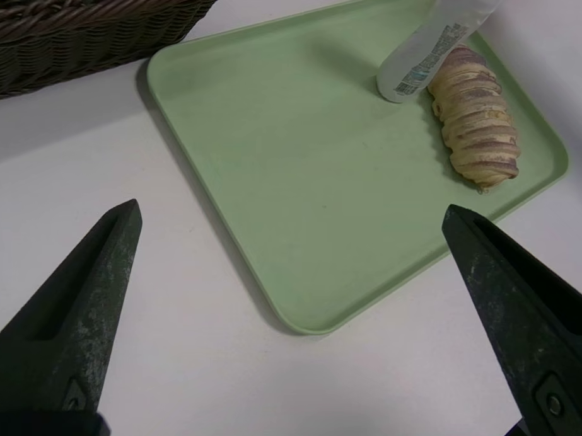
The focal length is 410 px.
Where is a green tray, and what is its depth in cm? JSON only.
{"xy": [331, 181], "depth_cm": 35.1}
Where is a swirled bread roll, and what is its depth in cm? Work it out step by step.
Location: (480, 134)
Opposite edges: (443, 129), (507, 106)
Span in the image = sqrt((507 - 443)^2 + (129 - 106)^2) = 68 px
Actual span: about 6.2 cm
Depth = focal length * actual span / span in the image = 410 * 6.2 / 68 = 37.4 cm
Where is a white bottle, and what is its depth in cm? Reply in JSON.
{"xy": [410, 67], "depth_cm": 35.9}
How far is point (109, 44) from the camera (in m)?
0.294
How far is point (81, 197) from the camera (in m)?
0.295
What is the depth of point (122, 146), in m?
0.317
